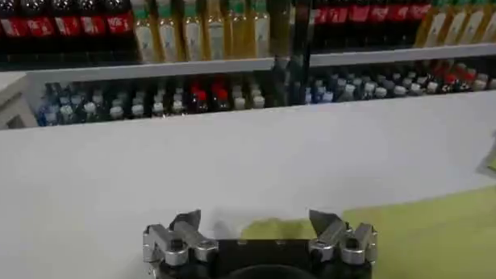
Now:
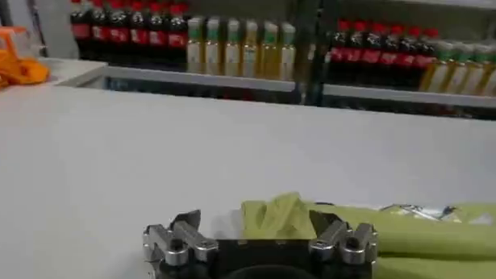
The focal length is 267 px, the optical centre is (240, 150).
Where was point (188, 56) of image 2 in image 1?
[138, 42]
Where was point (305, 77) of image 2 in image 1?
[285, 49]
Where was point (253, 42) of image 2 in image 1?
[218, 14]
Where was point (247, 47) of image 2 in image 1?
[210, 21]
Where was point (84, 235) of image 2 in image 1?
out of view
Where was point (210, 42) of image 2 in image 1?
[163, 21]
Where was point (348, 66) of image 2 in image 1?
[335, 29]
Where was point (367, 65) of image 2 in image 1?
[356, 25]
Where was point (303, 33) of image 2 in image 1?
out of view
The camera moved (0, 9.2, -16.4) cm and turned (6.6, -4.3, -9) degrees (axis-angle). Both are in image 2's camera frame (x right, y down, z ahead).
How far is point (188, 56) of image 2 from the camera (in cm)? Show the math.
In image 1: (138, 42)
Lens distortion: small
With the camera's turn undone = (138, 42) rotated by (-6.6, 4.3, 9) degrees = (178, 66)
Shift in x = 178 - 188 = -10 px
Pixels from centre = 178 - 240 = -62 px
Depth = (focal length · move right - pixels from centre · move ahead) / shift = (267 · 0 - (-62) · (-16.4)) / (-10) = (0 - 1016.8) / (-10) = -1016.8 / (-10) = 101.7 cm
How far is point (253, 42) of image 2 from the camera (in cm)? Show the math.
In image 1: (218, 14)
Lens distortion: small
With the camera's turn undone = (218, 14) rotated by (-6.6, 4.3, 9) degrees = (257, 51)
Shift in y = 51 - 42 = 9 px, too small to triangulate
Depth ≈ 101.7 cm
